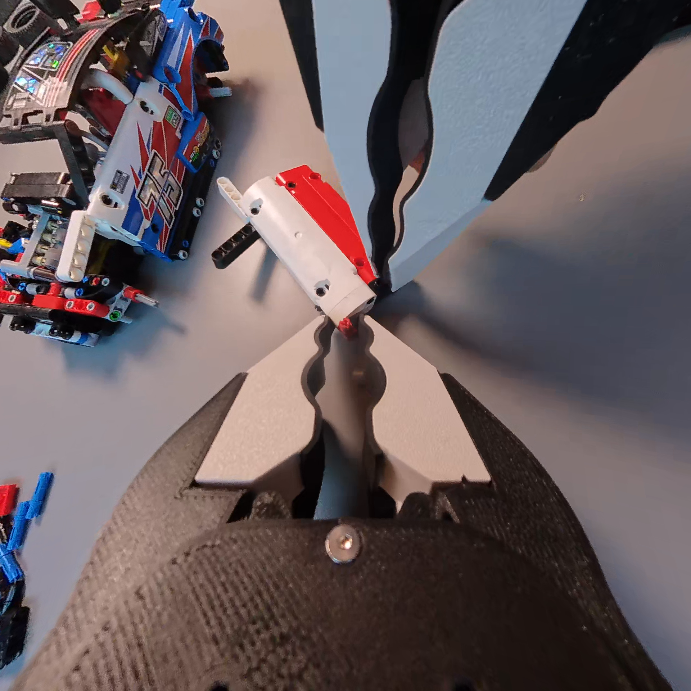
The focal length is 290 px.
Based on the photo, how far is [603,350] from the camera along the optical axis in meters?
0.13

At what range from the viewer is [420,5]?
0.07m

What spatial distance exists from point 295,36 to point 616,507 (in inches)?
7.75

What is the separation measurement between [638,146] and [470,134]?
0.15 meters

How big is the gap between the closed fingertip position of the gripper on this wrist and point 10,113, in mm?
207

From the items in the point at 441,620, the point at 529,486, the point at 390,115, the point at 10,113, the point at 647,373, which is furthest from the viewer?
the point at 10,113

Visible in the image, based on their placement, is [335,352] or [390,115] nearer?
[390,115]

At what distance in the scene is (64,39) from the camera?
0.16m

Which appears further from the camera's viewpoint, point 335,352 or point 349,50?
point 335,352

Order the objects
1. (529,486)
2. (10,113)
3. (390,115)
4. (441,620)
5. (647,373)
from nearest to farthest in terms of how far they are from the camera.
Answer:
(441,620) → (529,486) → (390,115) → (647,373) → (10,113)

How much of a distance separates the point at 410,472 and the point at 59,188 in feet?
0.73

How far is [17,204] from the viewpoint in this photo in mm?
166

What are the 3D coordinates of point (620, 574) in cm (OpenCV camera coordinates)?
(10.4, 8.6, 10.9)

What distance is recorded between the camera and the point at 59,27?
18.5 cm

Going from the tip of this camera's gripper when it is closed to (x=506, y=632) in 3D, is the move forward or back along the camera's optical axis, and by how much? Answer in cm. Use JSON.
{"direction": "back", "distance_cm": 11.2}

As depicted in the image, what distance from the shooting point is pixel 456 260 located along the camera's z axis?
0.15m

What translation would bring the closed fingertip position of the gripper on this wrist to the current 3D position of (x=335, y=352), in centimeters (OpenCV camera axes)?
(-0.5, 1.8, 0.3)

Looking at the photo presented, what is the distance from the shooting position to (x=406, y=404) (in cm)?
8.4

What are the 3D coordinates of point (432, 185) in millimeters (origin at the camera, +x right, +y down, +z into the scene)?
(26, -48, 87)

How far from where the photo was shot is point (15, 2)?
339 mm

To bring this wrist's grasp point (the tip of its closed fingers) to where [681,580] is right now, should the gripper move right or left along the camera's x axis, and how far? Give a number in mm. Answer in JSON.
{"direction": "right", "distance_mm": 122}

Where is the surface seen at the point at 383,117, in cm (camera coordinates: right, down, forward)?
(1.2, -6.9, 8.8)

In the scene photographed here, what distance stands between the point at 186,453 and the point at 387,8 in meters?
0.11

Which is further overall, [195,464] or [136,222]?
[136,222]

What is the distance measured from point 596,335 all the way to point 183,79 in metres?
0.27

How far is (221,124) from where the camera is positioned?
0.716ft
